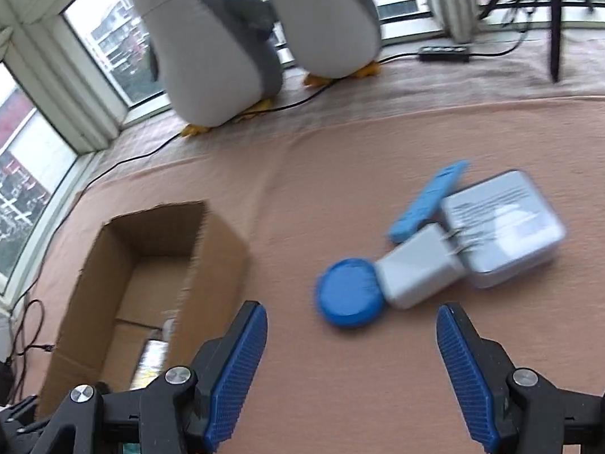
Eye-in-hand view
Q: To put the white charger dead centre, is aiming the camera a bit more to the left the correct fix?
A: no
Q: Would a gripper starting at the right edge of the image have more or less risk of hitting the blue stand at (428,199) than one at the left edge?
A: more
